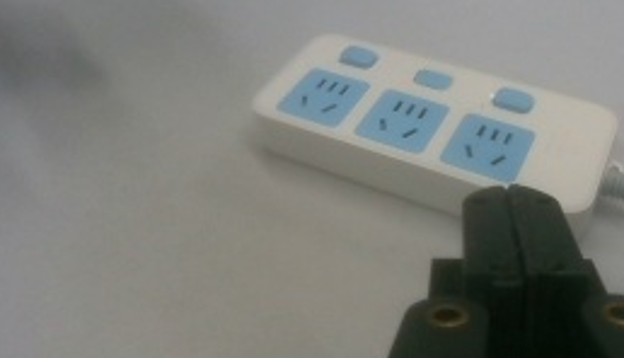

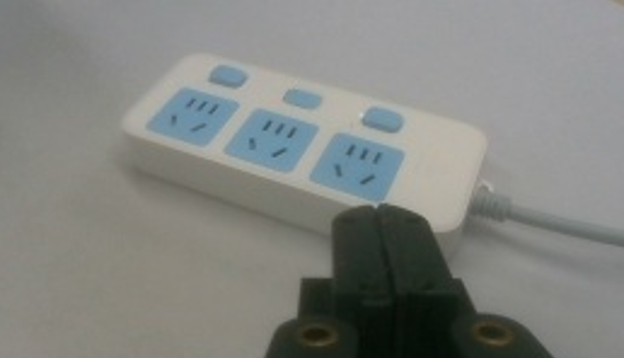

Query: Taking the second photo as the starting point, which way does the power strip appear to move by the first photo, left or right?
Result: right
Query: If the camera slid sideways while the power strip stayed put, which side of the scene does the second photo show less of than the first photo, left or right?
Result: left
